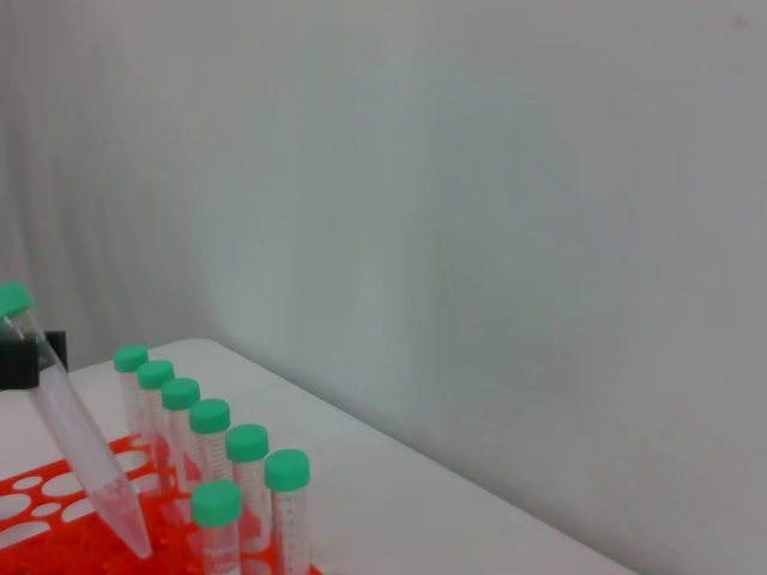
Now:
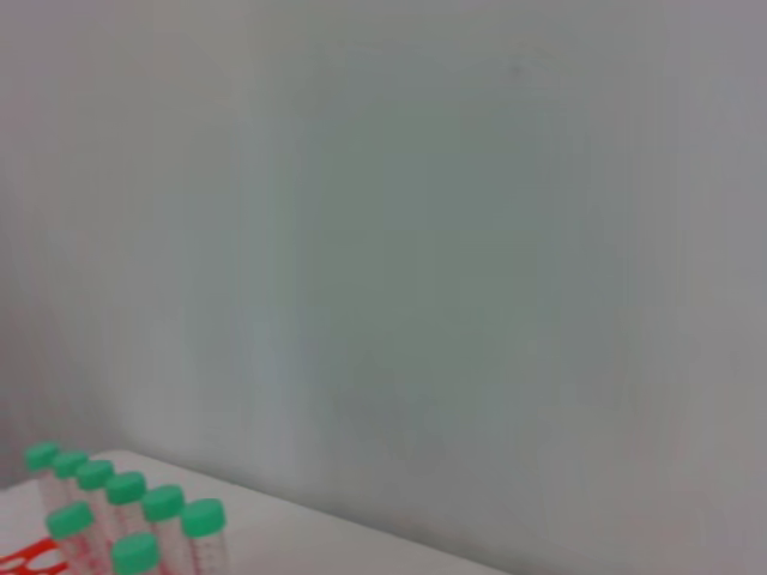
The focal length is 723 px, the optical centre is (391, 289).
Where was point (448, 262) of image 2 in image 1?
[579, 226]
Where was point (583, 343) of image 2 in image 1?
[723, 345]
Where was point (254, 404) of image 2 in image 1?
[338, 326]
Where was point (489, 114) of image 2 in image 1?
[665, 64]
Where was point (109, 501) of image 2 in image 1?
[192, 428]
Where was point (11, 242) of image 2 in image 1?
[108, 113]
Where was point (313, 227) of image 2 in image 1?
[428, 157]
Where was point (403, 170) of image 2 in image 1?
[544, 113]
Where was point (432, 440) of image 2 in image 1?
[523, 405]
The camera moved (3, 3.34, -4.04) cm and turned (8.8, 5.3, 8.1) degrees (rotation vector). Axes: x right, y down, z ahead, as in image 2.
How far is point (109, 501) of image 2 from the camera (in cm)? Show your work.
Match in image 1: (192, 428)
Lens distortion: small
Without the rotation = (192, 428) rotated by (-8.8, -5.3, -8.1) degrees = (139, 588)
Parallax in y = 588 - 501 = 87 px
Pixels from centre = 588 - 289 = 299 px
Depth = (focal length · move down - pixels from centre · move ahead) / parallax = (723 · 3.34 - 299 · (-4.04)) / 87 = (2414.82 - (-1207.96)) / 87 = 3622.78 / 87 = 41.6 cm
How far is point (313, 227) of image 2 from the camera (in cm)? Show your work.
Match in image 1: (428, 157)
Lens distortion: small
Without the rotation = (428, 157) rotated by (-8.8, -5.3, -8.1) degrees = (350, 270)
Parallax in y = 270 - 227 = 43 px
Pixels from centre = 270 - 289 = -19 px
Depth = (focal length · move down - pixels from centre · move ahead) / parallax = (723 · 3.34 - (-19) · (-4.04)) / 43 = (2414.82 - 76.76) / 43 = 2338.06 / 43 = 54.4 cm
